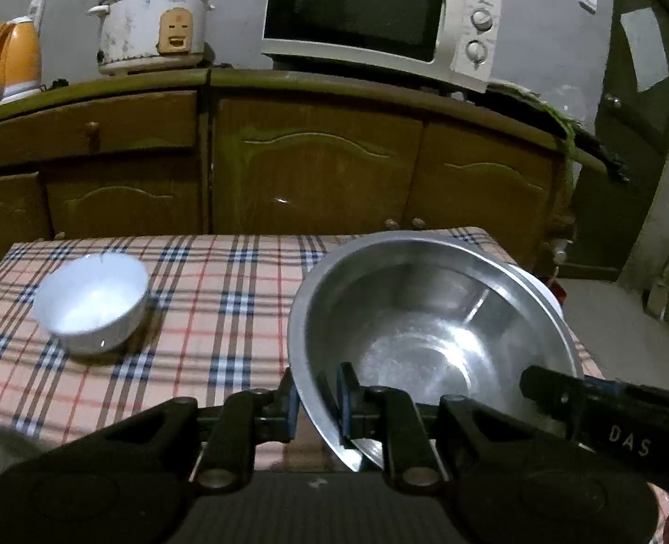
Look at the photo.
**Question:** Is the separation between the spot at column 509, row 172 and the camera under 80 cm? (yes/no)
**Answer:** yes

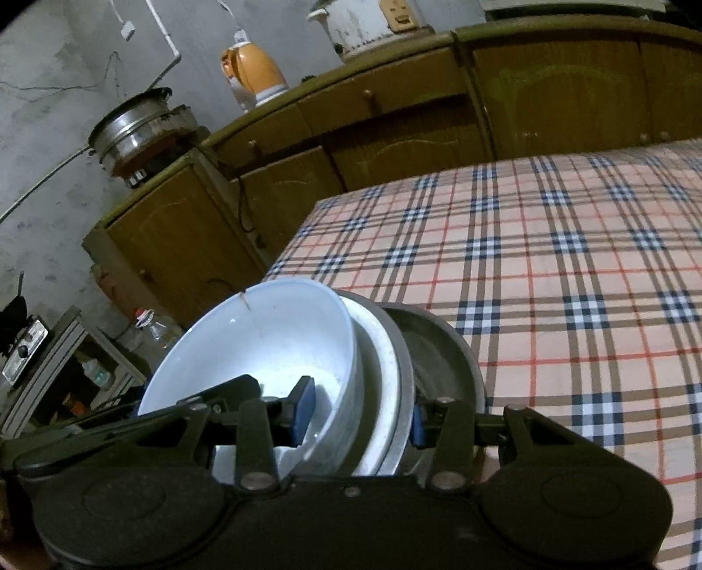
**Question:** Is the separation between the spot at column 232, row 326 and the camera under 10 cm? (yes/no)
**Answer:** no

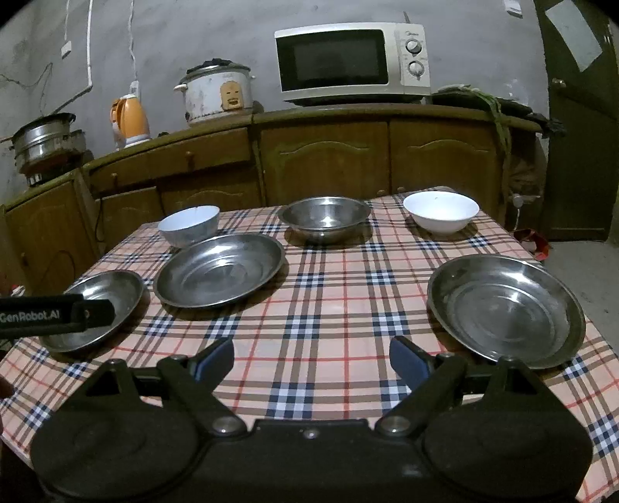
**Question:** Is the separation between the spot at column 184, row 134 and the camera under 40 cm? (yes/no)
**Answer:** no

